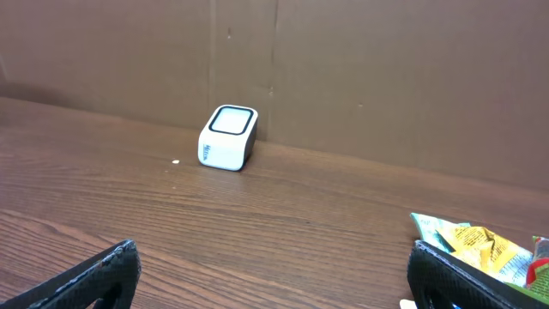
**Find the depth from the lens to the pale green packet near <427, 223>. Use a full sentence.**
The range from the camera to the pale green packet near <427, 223> is 14.1 inches.

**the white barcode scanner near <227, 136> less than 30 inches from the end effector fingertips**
yes

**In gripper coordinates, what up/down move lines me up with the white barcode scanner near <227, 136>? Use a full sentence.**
In the gripper's frame, the vertical correction needed to align with the white barcode scanner near <227, 136> is 4.4 inches down.

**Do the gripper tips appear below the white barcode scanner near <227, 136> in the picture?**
Yes.

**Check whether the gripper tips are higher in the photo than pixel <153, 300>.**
Yes.

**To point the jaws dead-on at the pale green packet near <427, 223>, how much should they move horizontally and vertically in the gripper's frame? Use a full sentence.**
Aligning the claw with the pale green packet near <427, 223> in gripper coordinates takes 7.9 inches right and 6.3 inches down.

